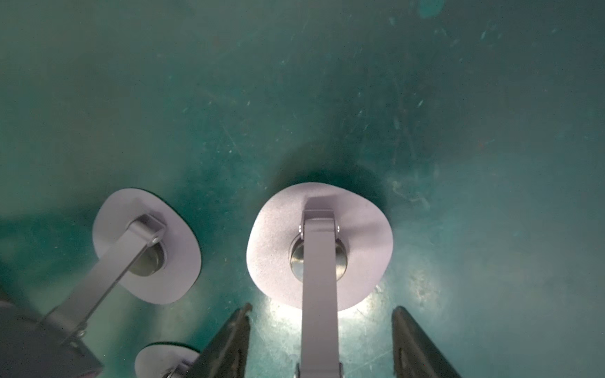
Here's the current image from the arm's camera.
Question: Checking: how far is the surface at (280,100) from the empty lilac stand seen at (274,246)? (in cm)
Answer: 7.8 centimetres

Question: Depth to the surface at (205,31), please. (in cm)
Answer: 13.3 centimetres

Question: What's the z-distance of the surface at (180,123) from the camera? (in cm)
Answer: 15.1 centimetres

Question: Along the viewing direction, how far away is the empty lilac stand seen at (274,246)? (in cm)
Answer: 13.6 centimetres

Question: distance camera the surface at (565,39)
(in cm)
Answer: 9.8 centimetres

Question: How far is the surface at (365,144) from where the picture was taken? (in cm)
Answer: 13.0 centimetres

Question: What distance is the surface at (539,338) from the camera at? (in cm)
Answer: 13.5 centimetres

